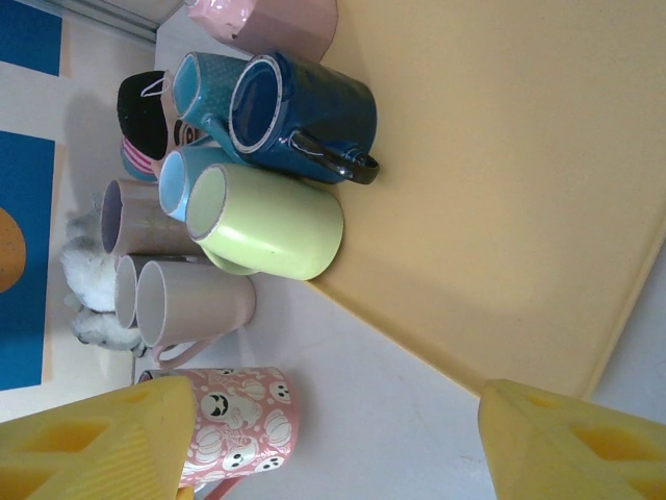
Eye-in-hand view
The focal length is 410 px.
Q: How far must you still advance to be level with the navy mug seen at (302, 119)? I need it in millimetres. Answer in JSON.
A: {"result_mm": 220}
Q: Please identify which of the pink mug seen at (246, 429) and the yellow tray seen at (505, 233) is closest to the gripper fingertips. Answer in JSON.
A: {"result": "yellow tray"}
Q: Does the navy mug seen at (302, 119) lie left or right of the jaws? Answer in JSON.
A: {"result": "left"}
